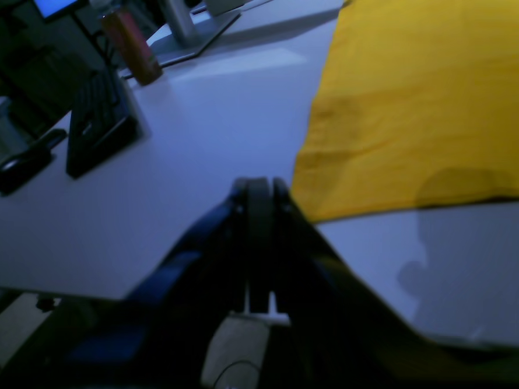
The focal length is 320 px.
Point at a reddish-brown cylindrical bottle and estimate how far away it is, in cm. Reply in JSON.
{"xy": [130, 43], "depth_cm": 57.9}
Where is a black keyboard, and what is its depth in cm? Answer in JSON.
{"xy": [100, 122], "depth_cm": 47.7}
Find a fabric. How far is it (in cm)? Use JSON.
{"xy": [461, 106], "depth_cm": 24.4}
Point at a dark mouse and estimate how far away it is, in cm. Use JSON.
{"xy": [21, 166], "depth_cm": 52.0}
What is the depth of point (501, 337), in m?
0.139
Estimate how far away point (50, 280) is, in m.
0.302
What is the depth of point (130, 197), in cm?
35.0
